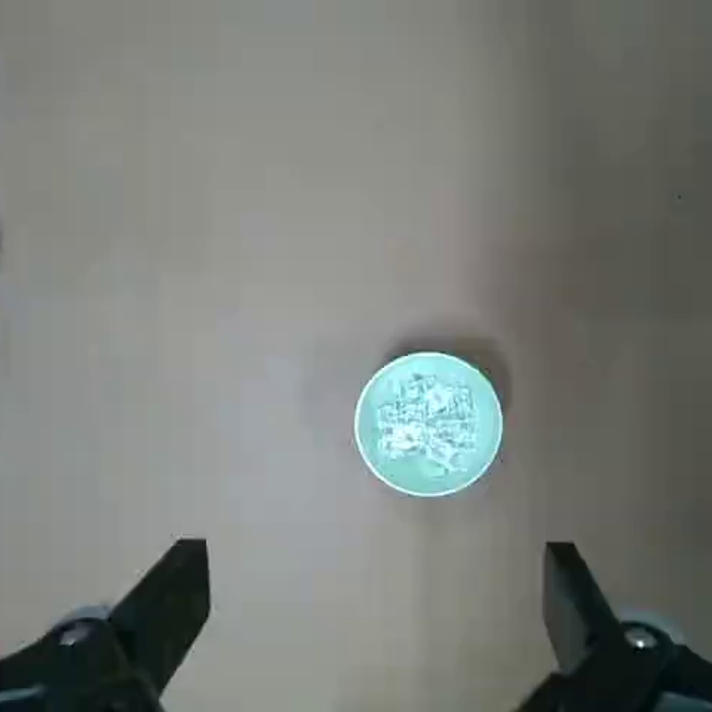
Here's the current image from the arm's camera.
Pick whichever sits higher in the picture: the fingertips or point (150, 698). The fingertips
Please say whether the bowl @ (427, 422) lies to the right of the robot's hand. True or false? True
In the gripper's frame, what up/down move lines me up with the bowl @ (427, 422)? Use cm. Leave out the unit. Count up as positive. -5.7
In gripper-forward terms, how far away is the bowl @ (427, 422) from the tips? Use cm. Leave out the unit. 40.5
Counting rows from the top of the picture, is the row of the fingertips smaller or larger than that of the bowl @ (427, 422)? Larger
